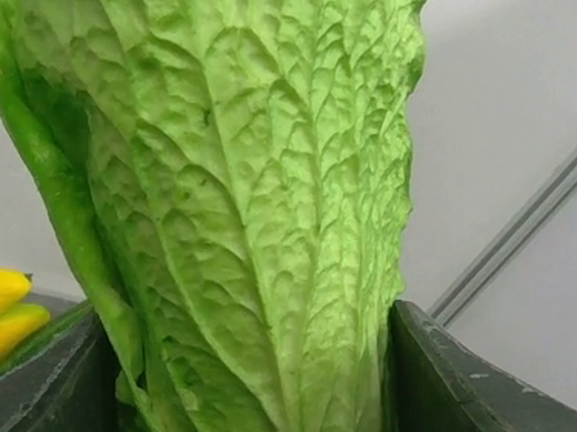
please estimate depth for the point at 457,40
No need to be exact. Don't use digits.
Seventy-two centimetres

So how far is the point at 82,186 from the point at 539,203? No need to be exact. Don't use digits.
Eighty-nine centimetres

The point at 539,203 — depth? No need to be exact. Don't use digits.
Ninety-one centimetres

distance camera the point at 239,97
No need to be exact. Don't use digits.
Nine centimetres

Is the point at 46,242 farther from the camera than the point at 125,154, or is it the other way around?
The point at 46,242

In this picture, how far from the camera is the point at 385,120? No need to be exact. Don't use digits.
Eleven centimetres

